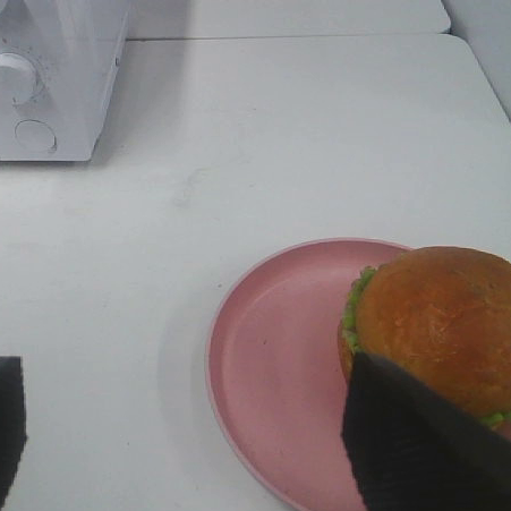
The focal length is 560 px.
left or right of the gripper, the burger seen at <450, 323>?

right

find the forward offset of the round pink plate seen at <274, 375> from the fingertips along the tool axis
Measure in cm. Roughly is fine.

23 cm

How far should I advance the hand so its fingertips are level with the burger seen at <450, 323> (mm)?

159 mm

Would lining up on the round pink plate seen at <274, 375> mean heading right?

yes

